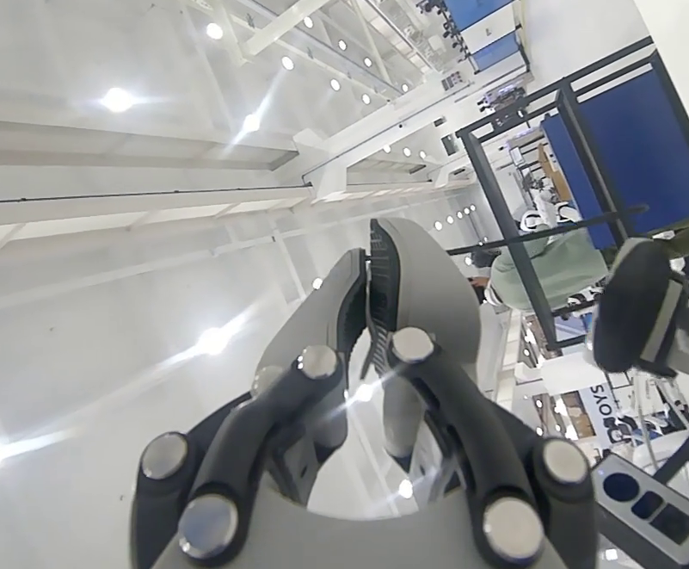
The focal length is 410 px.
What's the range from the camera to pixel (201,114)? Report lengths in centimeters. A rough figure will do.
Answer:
430 cm
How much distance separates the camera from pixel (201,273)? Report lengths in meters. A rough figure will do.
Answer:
4.60 m
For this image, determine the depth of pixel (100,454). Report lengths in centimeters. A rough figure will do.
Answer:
357 cm
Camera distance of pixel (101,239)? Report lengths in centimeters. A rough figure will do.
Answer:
381 cm
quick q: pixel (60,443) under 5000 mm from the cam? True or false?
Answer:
true
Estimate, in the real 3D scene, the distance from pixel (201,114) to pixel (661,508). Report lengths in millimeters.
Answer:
4827 mm
